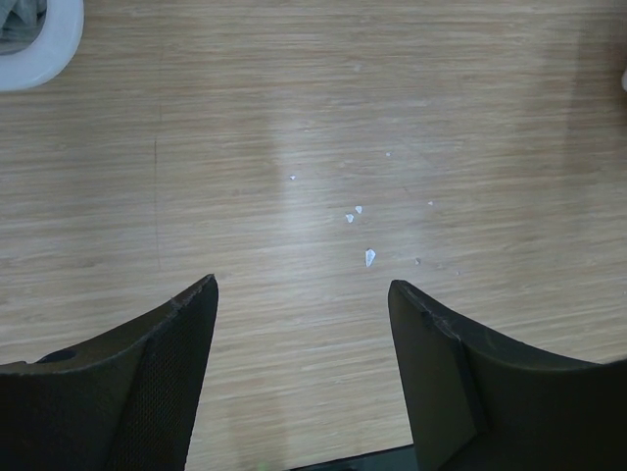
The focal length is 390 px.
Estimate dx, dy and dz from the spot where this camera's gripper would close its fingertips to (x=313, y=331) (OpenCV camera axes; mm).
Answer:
(2, 67, 203)

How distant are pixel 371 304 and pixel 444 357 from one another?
0.269 meters

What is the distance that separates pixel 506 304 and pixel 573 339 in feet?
0.349

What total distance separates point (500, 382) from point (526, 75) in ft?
1.114

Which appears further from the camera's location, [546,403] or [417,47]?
[417,47]

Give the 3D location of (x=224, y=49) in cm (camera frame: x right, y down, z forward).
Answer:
(-6.4, -13.5, 27.4)

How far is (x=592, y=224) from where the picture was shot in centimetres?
38.0

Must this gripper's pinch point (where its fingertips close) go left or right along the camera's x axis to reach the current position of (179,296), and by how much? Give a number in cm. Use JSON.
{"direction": "left", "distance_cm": 3.9}

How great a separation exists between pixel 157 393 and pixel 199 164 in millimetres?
230

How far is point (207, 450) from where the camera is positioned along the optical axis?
1.205ft

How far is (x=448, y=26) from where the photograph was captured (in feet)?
0.983

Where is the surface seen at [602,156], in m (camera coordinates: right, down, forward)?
(0.274, -0.077, 0.361)

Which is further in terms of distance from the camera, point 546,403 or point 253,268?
point 253,268

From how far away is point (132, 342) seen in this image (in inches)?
3.26

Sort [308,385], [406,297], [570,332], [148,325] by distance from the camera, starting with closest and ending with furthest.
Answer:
[148,325], [406,297], [308,385], [570,332]

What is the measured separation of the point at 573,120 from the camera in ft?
1.129

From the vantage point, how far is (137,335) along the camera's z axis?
0.288 feet

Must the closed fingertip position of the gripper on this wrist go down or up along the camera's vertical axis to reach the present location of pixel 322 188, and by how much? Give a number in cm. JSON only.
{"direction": "up", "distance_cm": 5.8}

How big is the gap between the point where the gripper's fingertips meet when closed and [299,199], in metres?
0.174

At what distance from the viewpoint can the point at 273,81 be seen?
0.287m

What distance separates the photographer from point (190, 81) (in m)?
0.276

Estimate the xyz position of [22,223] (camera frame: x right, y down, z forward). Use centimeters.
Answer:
(-21.6, -1.1, 28.0)

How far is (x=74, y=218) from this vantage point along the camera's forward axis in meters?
0.286

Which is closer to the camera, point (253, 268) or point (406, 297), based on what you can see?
point (406, 297)

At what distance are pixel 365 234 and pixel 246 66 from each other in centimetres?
16.4

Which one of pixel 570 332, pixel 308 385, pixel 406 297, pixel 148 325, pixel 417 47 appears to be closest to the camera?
pixel 148 325

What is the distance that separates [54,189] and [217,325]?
0.163 m
